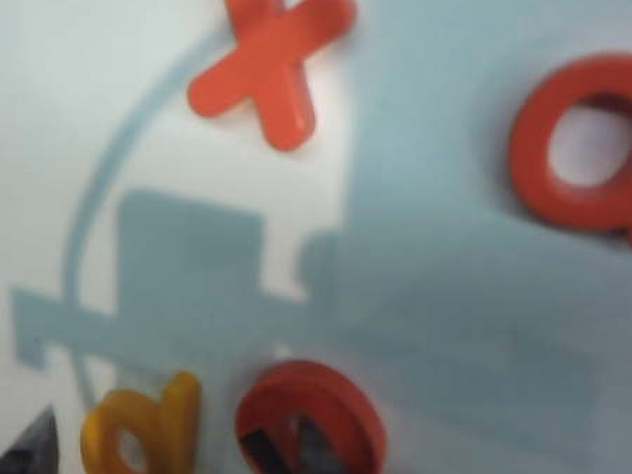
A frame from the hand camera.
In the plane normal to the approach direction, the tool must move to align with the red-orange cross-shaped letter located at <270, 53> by 1 cm right and 5 cm up.
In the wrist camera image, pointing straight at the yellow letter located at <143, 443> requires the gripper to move down.
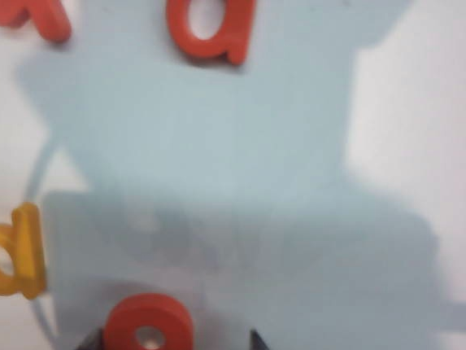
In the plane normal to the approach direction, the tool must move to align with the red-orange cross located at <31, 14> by 4 cm left and 7 cm up.
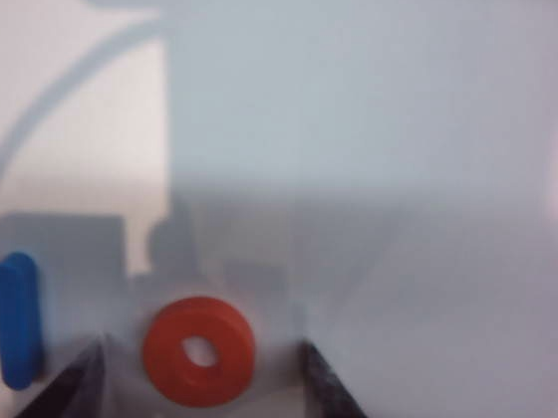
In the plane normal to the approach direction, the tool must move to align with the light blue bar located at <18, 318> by 4 cm left and 0 cm up.
